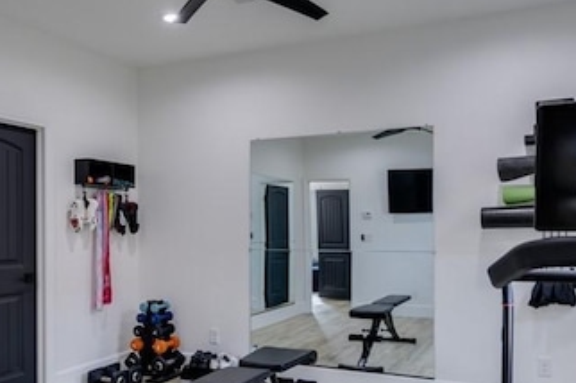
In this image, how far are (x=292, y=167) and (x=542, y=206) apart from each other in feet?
10.4

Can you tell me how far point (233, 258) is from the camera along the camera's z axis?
14.6 feet

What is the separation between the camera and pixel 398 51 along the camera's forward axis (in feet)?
12.7

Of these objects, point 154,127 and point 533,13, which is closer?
point 533,13

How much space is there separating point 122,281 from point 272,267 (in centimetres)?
146

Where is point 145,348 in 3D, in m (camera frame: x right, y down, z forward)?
(-1.22, 1.38, 4.38)

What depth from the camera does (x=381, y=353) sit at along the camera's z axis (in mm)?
3827

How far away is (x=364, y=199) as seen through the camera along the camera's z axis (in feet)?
13.2

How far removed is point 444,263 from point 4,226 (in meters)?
3.28

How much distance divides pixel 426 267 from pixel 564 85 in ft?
5.22

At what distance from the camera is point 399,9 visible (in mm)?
3579

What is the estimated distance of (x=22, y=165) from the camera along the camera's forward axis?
4.03 metres

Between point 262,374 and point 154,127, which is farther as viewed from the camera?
point 154,127

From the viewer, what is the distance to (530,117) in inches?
133

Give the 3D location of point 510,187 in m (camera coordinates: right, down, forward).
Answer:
(1.47, -0.02, 3.18)

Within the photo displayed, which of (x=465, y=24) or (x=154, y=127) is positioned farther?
(x=154, y=127)

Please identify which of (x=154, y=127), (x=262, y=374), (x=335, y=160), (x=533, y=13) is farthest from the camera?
(x=154, y=127)

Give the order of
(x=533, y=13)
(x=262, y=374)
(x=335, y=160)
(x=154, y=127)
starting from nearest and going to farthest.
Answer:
(x=262, y=374) → (x=533, y=13) → (x=335, y=160) → (x=154, y=127)

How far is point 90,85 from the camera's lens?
4.55 meters

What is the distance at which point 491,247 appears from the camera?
3.42 m

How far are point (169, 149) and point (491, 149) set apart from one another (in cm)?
288

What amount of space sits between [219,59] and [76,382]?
9.89ft

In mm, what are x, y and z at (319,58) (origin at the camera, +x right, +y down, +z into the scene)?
(277, -1091, 4184)
